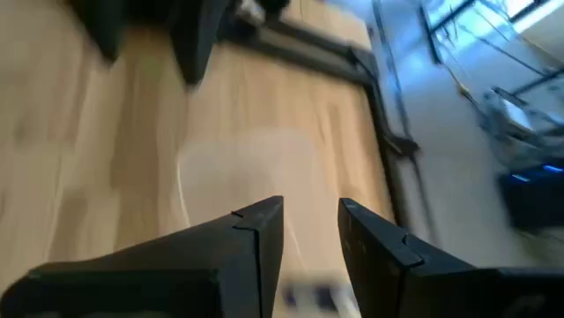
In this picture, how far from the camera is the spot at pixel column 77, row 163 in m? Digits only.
0.258
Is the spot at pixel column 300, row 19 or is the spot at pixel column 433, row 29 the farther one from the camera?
spot at pixel column 433, row 29
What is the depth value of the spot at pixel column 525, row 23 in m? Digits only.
3.873
